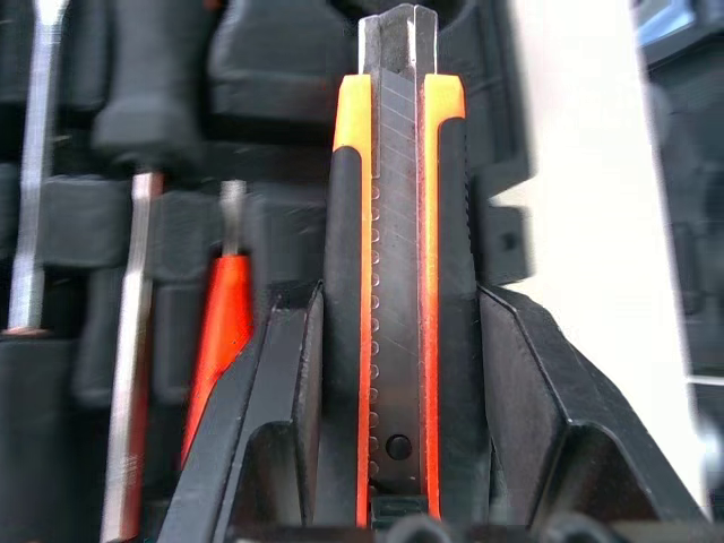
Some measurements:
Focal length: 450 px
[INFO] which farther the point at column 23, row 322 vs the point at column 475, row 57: The point at column 475, row 57
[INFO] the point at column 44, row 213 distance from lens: 9.4 centimetres
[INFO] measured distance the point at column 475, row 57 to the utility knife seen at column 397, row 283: 7.2 centimetres
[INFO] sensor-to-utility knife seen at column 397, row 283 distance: 9.8 centimetres
